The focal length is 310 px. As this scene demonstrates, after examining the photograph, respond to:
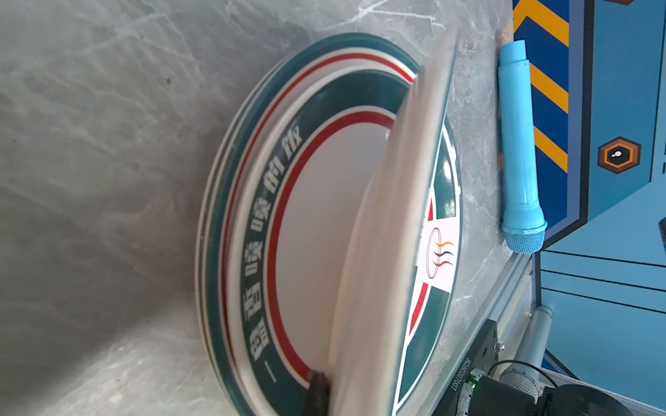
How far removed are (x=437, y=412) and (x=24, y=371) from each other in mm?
314

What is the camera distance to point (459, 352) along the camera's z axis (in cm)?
33.2

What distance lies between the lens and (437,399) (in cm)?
29.9

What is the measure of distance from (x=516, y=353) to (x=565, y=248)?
7.13 inches

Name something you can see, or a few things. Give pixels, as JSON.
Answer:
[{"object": "teal-rimmed plate", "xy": [389, 229]}]

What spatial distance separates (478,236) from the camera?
351 mm

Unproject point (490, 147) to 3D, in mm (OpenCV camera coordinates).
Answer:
(184, -66, 361)

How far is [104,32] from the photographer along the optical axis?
10.3 cm

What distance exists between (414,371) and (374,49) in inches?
7.09

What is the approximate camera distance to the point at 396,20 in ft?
0.706

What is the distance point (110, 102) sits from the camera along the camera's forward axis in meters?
0.104

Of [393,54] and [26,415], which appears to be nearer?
[26,415]

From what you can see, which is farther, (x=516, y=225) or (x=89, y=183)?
(x=516, y=225)

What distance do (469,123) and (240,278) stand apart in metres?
0.288

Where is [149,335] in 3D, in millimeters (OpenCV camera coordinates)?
(-68, 45, 116)

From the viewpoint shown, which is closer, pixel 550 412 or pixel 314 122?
pixel 314 122

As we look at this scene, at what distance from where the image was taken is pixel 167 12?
115 mm

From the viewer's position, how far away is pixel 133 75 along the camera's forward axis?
10.8 cm
